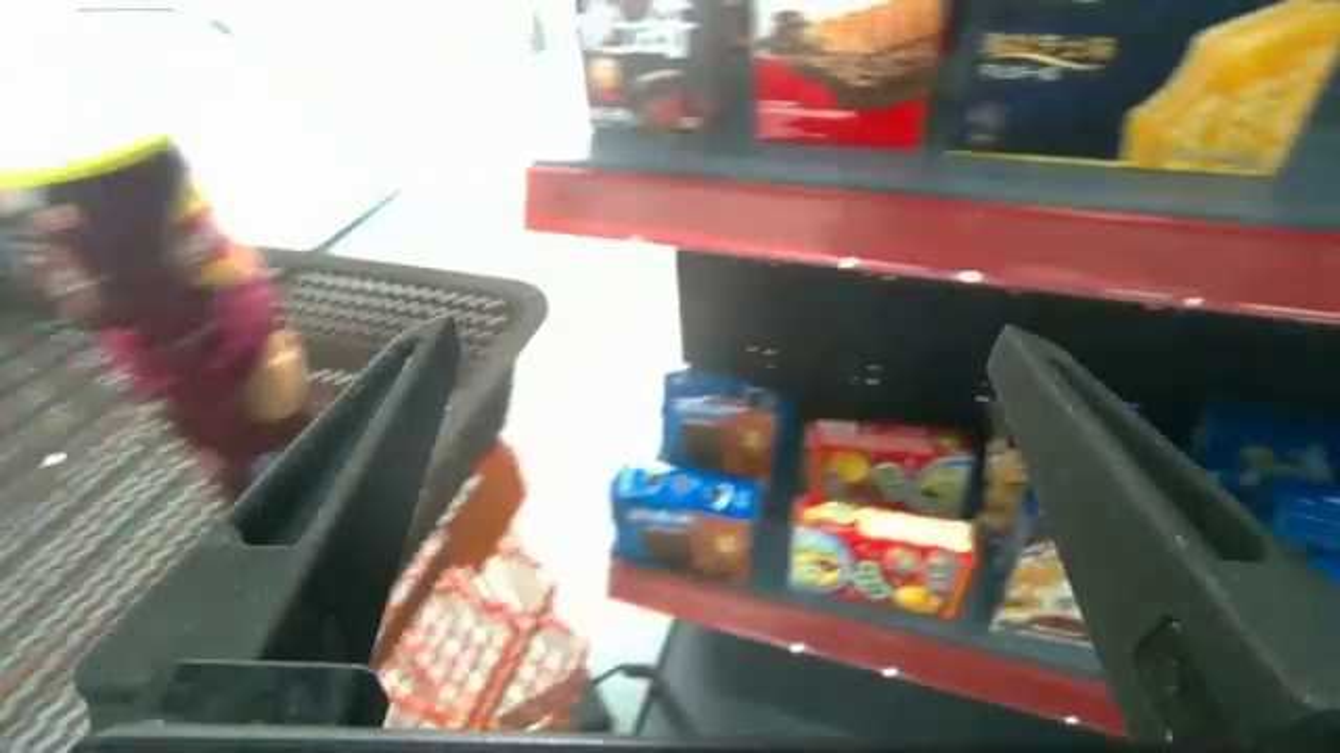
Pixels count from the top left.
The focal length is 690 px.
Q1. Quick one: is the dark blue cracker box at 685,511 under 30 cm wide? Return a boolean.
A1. true

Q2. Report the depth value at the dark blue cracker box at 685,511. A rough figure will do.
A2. 60 cm

